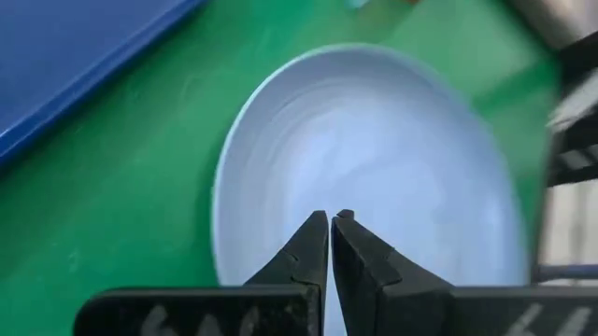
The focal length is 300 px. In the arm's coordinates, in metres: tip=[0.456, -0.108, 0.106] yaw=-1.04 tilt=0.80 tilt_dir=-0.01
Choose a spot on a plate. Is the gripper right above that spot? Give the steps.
Plate: pixel (358, 136)
Where the gripper would land: (253, 242)
Error right in the picture: about 0.081 m
Error up in the picture: about 0.083 m
Picture right, in the arm's axes = (cos(yaw), sin(yaw)) = (cos(-1.04), sin(-1.04)) = (0.506, -0.862)
Picture up, in the arm's axes = (-sin(yaw), cos(yaw)) = (0.862, 0.506)
Move = error right * picture right + error up * picture up = 0.081 * (0.506, -0.862) + 0.083 * (0.862, 0.506) = (0.113, -0.028) m
New position = tip + move = (0.456, -0.108) + (0.113, -0.028) = (0.569, -0.136) m
Length of the move = sqrt(0.113^2 + (-0.028)^2) = 0.116 m
Lined up (within 0.02 m)? 0.116 >= 0.02, so no
